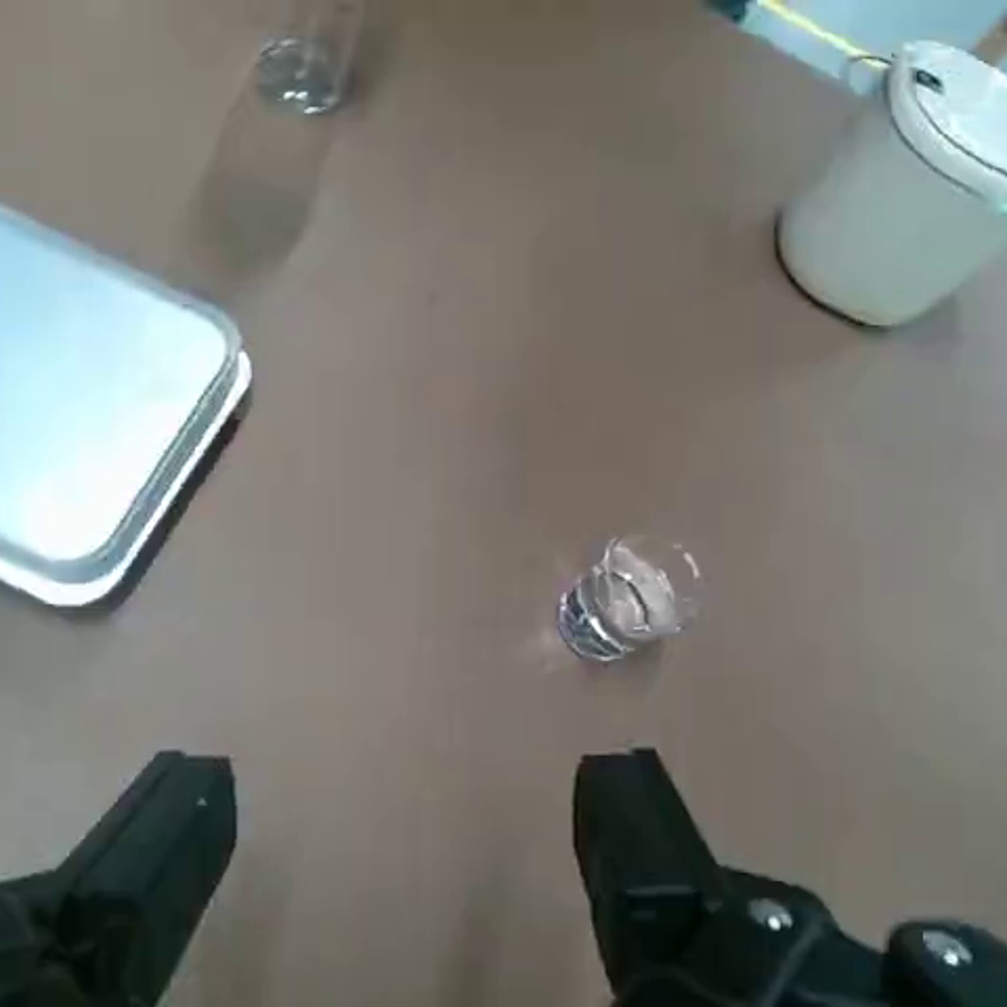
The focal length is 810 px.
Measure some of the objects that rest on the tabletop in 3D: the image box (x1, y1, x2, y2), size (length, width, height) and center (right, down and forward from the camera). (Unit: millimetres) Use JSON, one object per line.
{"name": "small clear glass", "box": [558, 535, 703, 663], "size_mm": [92, 48, 49], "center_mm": [70, 37, 406]}

